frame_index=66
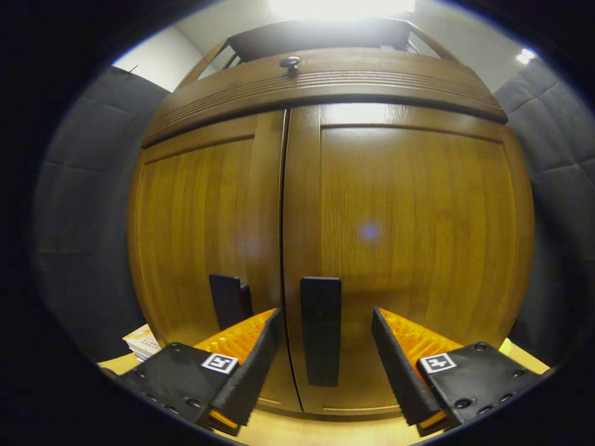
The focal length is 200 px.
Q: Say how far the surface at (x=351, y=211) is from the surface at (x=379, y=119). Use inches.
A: About 4.1 inches.
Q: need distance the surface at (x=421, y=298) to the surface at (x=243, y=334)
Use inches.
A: About 5.9 inches.
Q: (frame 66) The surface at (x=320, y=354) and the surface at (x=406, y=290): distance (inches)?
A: About 4.1 inches.
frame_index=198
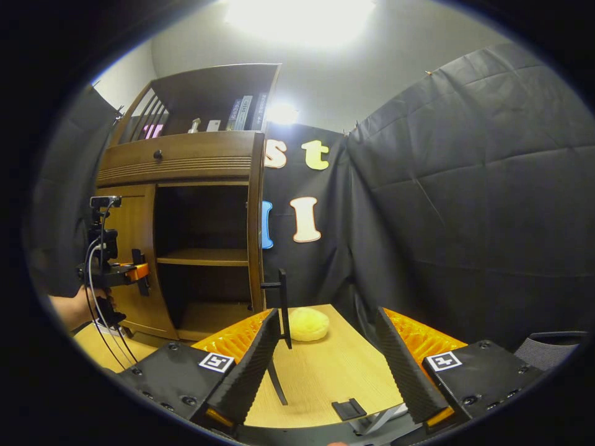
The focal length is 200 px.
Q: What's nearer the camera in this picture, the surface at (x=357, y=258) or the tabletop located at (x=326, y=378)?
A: The tabletop located at (x=326, y=378).
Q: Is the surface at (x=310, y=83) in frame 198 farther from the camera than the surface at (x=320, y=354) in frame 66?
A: Yes.
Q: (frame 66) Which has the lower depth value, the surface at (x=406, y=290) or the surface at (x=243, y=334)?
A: The surface at (x=243, y=334).
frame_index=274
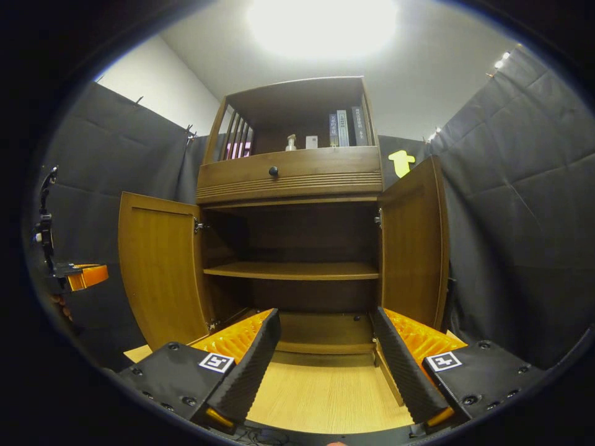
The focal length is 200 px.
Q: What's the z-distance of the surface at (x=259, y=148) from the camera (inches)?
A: About 37.9 inches.
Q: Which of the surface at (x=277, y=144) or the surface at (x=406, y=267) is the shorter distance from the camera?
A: The surface at (x=406, y=267).
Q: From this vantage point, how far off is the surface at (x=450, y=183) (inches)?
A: About 38.3 inches.
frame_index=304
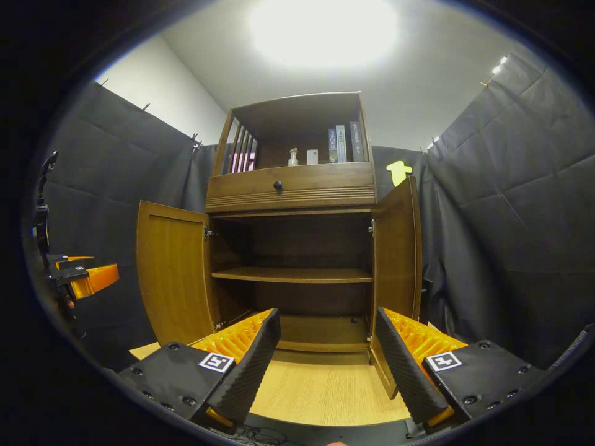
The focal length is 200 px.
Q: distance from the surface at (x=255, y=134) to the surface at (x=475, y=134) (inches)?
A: About 47.2 inches.
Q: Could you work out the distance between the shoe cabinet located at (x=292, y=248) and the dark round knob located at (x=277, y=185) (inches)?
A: About 18.3 inches.
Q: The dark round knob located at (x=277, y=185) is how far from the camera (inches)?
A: About 23.3 inches.
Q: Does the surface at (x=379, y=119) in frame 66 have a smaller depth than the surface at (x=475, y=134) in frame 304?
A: Yes.
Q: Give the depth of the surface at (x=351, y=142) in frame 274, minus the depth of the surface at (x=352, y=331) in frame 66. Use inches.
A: 20.4 inches.
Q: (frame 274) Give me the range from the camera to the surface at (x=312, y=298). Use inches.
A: About 35.5 inches.
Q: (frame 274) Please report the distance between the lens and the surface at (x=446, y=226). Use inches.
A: About 7.6 inches.
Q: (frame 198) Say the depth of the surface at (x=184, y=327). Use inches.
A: About 21.0 inches.
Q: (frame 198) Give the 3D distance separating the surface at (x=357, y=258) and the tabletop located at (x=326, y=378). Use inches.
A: About 32.1 inches.
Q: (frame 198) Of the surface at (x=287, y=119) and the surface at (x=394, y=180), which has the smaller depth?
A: The surface at (x=394, y=180).
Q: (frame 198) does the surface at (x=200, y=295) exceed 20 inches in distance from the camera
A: Yes.
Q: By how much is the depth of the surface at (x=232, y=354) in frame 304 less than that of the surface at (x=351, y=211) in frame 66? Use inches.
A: 3.1 inches.
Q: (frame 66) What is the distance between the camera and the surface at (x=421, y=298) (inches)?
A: About 5.5 inches.
